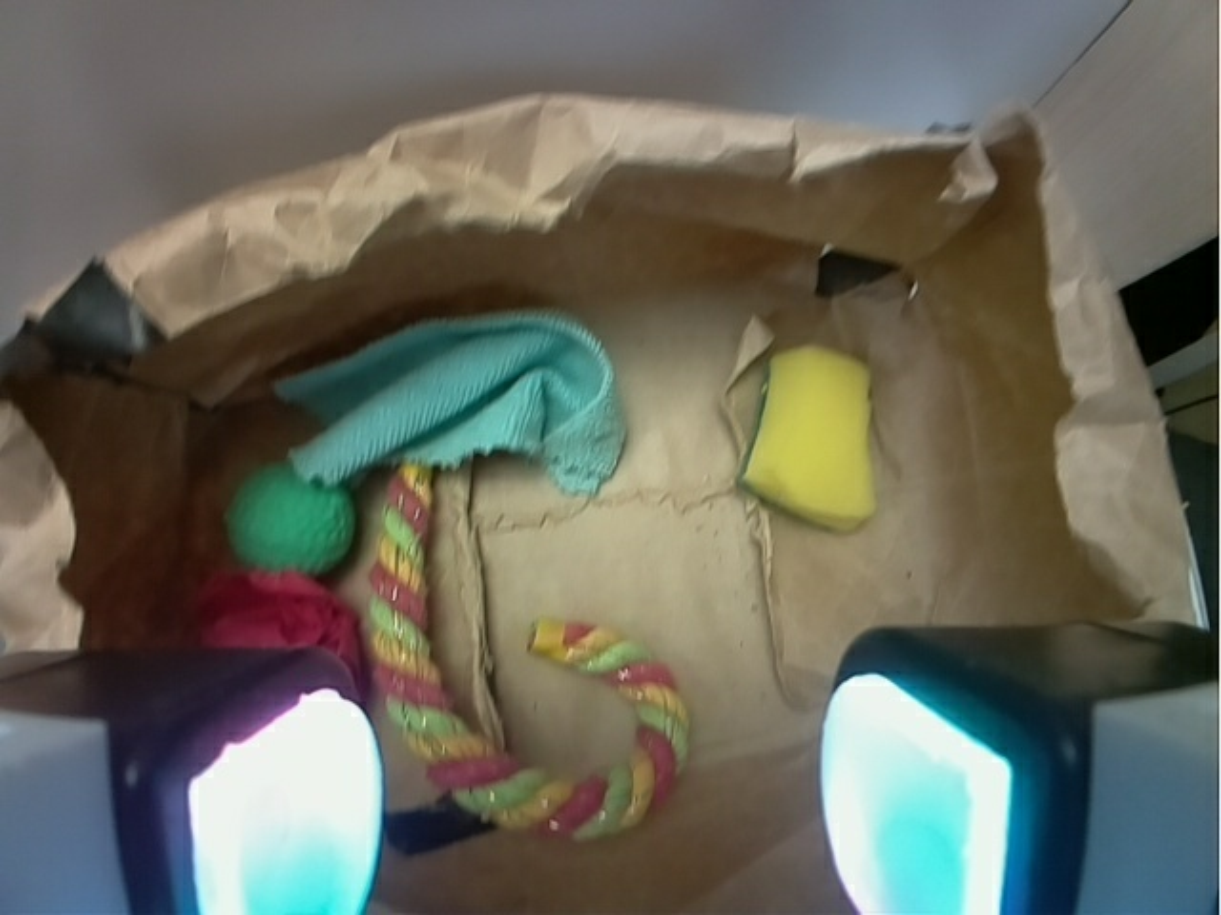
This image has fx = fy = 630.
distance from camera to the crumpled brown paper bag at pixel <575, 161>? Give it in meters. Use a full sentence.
Seen from the camera, the crumpled brown paper bag at pixel <575, 161> lies at a depth of 0.143 meters.
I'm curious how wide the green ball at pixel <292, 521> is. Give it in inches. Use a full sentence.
To fit around the green ball at pixel <292, 521>, the fingers should spread 1.6 inches.
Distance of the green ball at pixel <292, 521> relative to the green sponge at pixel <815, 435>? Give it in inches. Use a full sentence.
Taking depth into account, the green sponge at pixel <815, 435> and the green ball at pixel <292, 521> are 6.9 inches apart.
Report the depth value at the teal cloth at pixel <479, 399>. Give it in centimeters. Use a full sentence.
Seen from the camera, the teal cloth at pixel <479, 399> lies at a depth of 21.9 centimeters.
